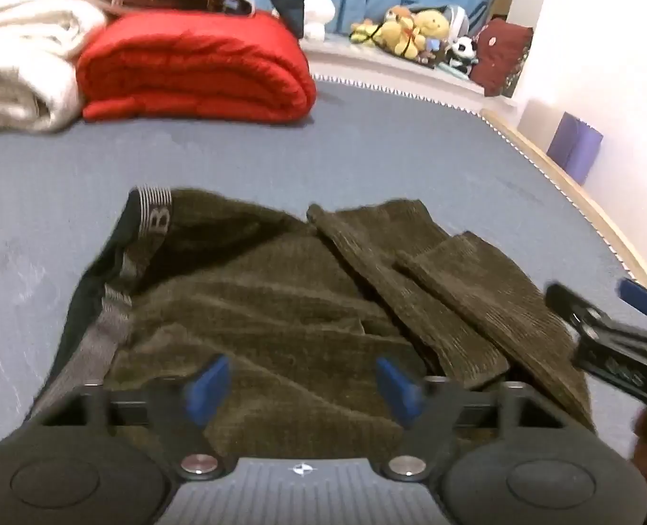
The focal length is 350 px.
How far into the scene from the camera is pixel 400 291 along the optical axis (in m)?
0.401

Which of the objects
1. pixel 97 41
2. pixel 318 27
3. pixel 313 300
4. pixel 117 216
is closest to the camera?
pixel 313 300

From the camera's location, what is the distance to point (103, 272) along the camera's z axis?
31.2 cm

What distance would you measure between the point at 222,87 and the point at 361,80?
2.439ft

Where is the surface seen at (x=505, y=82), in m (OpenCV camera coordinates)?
(0.815, -0.809, 1.259)

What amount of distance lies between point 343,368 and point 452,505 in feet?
0.967

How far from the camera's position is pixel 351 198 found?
62.3 cm

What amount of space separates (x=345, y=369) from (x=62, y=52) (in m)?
0.942

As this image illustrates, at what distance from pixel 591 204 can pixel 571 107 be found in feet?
2.431

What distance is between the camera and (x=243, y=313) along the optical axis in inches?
13.72

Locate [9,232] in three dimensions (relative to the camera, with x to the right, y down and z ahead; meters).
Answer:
(-0.496, -0.056, 0.388)

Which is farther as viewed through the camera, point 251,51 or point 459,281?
point 251,51

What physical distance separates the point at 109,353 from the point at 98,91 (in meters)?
0.733

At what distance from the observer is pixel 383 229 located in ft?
1.842

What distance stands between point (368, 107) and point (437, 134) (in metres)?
0.245

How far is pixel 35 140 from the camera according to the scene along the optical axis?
24.15 inches

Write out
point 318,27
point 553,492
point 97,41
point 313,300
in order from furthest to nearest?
point 318,27 → point 97,41 → point 313,300 → point 553,492

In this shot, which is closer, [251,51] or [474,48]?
[251,51]

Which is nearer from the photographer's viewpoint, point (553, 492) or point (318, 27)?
point (553, 492)

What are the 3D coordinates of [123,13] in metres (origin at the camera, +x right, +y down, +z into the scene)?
(-0.493, -0.646, 0.611)

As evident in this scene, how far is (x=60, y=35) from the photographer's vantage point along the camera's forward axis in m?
0.541

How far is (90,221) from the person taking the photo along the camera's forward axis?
0.447 meters

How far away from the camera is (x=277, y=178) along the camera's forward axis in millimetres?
627
